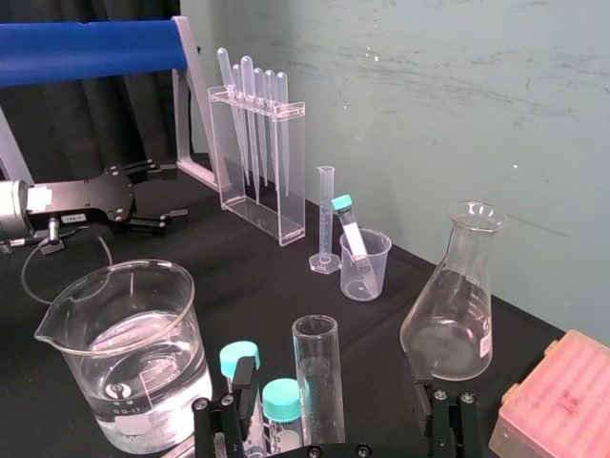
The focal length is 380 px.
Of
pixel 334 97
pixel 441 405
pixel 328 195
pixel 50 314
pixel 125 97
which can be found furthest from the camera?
pixel 125 97

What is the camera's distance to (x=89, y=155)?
1.087 meters

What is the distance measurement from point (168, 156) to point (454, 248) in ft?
2.810

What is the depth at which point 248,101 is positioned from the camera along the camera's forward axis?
1.662 feet

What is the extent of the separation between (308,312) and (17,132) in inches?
41.67

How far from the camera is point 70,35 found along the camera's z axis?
50.3 centimetres

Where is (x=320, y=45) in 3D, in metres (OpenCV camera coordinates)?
(0.035, -0.452, 0.898)

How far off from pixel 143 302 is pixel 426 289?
0.799 feet

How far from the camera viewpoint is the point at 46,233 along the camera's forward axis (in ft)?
1.290

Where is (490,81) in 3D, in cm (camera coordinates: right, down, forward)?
(30.5, -25.1, 61.6)

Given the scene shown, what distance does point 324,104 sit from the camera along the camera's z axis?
0.956 metres

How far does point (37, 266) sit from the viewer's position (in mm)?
498

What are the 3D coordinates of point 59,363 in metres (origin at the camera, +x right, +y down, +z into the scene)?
(-0.240, 0.126, 0.362)

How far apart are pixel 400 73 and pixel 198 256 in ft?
1.759

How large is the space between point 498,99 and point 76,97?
1.017 metres

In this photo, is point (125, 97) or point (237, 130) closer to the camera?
point (237, 130)

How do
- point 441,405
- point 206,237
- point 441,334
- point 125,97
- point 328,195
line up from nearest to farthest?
point 441,405 < point 441,334 < point 328,195 < point 206,237 < point 125,97

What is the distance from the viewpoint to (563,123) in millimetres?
553

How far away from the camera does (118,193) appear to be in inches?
15.94

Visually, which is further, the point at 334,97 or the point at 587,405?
the point at 334,97

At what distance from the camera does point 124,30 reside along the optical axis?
54.7 centimetres

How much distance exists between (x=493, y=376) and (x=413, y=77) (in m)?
0.583

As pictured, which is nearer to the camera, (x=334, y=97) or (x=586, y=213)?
(x=586, y=213)
